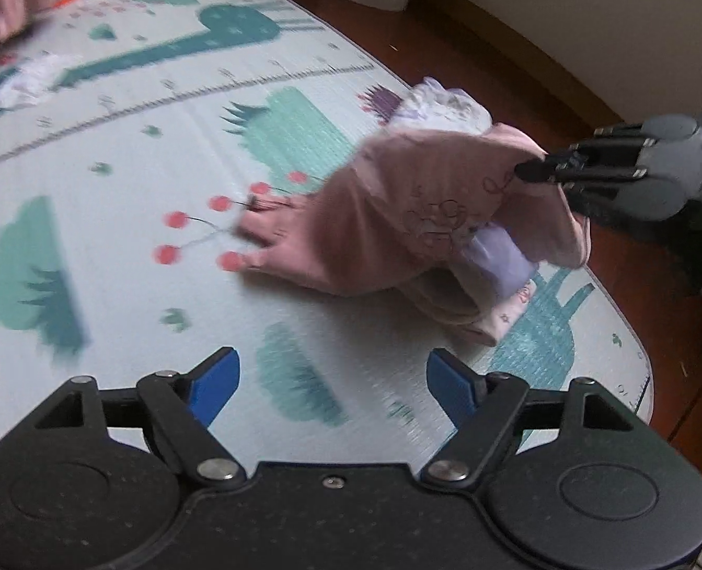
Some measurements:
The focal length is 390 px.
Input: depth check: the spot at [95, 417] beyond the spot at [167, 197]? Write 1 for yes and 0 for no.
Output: 0
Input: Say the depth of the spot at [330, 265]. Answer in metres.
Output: 0.375 meters
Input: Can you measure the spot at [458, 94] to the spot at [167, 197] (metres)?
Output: 0.514 meters
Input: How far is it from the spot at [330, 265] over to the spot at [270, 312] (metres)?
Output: 0.073 meters
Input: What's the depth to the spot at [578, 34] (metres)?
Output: 0.857 meters
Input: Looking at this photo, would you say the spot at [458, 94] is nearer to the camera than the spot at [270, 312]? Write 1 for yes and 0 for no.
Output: 0
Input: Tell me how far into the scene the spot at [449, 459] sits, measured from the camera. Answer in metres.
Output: 0.064 meters
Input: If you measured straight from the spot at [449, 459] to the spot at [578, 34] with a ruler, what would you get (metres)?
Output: 1.323 meters
